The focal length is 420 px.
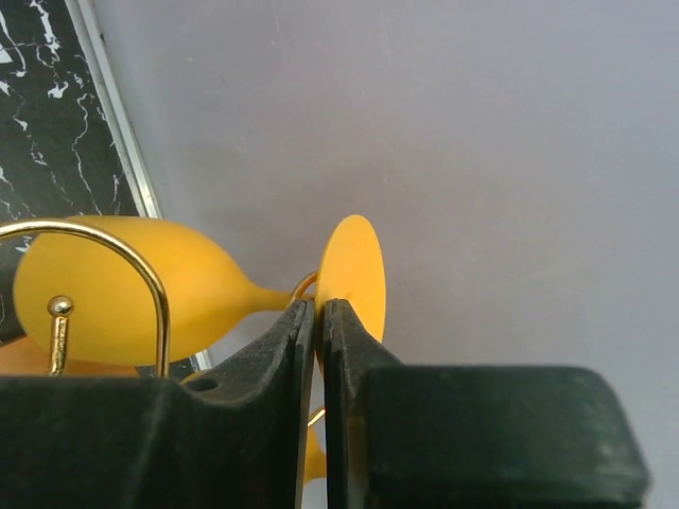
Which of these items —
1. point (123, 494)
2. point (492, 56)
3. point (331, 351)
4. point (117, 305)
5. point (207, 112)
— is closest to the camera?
point (123, 494)

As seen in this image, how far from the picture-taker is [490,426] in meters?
0.031

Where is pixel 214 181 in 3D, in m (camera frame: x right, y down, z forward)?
(-0.125, -0.076, 0.415)

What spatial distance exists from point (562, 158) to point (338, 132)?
0.490 ft

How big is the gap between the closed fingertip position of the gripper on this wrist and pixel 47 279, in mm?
132

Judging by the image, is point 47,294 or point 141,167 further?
point 141,167

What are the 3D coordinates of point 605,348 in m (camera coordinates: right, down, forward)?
(0.145, 0.049, 0.226)

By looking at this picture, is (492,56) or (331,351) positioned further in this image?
(492,56)

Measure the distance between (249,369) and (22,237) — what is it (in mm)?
397

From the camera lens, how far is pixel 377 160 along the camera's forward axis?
0.286 m

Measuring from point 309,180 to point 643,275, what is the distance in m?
0.227

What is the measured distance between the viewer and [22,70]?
37.9 cm

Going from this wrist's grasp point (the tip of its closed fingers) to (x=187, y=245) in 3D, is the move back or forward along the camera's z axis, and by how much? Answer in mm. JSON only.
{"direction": "forward", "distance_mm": 48}

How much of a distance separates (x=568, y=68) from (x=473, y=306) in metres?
0.145

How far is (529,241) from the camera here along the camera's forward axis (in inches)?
9.27

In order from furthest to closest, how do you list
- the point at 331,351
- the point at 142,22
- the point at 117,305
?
the point at 142,22 > the point at 117,305 > the point at 331,351

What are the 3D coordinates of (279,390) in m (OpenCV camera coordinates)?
(-0.011, 0.025, 0.079)

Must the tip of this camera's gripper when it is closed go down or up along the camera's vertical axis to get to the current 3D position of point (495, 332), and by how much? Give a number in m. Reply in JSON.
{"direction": "down", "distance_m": 0.030}

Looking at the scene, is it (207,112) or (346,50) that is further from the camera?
(207,112)

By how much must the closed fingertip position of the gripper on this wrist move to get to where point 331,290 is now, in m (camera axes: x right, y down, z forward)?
(0.005, -0.005, 0.012)

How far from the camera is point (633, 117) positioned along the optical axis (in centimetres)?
19.0

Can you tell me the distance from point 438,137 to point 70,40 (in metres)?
0.391

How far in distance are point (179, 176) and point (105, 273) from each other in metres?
0.303

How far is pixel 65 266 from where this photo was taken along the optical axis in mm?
184

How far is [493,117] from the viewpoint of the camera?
0.230 meters

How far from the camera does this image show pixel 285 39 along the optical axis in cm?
30.7

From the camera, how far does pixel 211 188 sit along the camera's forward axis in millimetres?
421
